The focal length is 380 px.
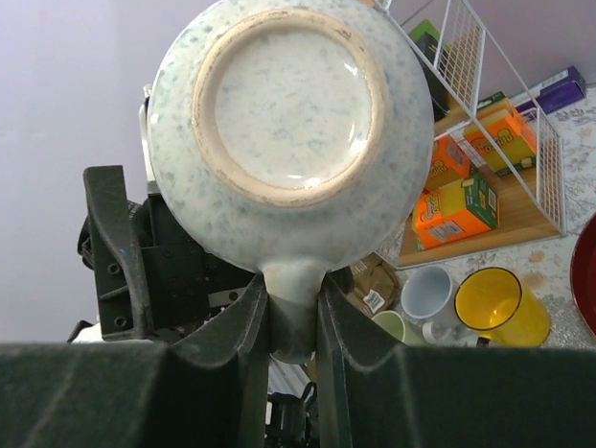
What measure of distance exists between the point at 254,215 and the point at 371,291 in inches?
26.23

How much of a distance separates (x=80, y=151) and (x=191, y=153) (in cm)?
72.6

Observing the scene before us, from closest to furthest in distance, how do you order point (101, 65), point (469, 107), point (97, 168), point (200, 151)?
point (200, 151) → point (97, 168) → point (469, 107) → point (101, 65)

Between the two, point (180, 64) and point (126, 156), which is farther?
point (126, 156)

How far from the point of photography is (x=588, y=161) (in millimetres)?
562

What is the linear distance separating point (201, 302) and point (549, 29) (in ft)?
2.306

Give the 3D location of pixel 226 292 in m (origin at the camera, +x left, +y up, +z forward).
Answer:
(0.046, -0.044, 0.241)

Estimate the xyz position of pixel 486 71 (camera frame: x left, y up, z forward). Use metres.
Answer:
(-0.358, 0.290, 0.712)

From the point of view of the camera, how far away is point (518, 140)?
587 millimetres

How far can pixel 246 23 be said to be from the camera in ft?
0.315

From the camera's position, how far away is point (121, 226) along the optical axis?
7.81 inches

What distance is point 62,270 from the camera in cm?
73.2

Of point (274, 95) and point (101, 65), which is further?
point (101, 65)

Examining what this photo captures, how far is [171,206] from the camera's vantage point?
0.356ft

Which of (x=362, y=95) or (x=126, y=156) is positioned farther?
(x=126, y=156)

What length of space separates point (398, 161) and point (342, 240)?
2.7cm

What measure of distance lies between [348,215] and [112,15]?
77.7 cm

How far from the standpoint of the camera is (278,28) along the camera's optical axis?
0.098m

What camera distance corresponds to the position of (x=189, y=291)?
0.756ft

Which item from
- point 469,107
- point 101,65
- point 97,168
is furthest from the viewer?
point 101,65

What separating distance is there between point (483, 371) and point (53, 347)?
0.039 m

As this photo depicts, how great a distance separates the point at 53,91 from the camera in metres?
0.674

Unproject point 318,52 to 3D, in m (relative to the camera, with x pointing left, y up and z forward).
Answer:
(-0.005, 0.045, 0.099)
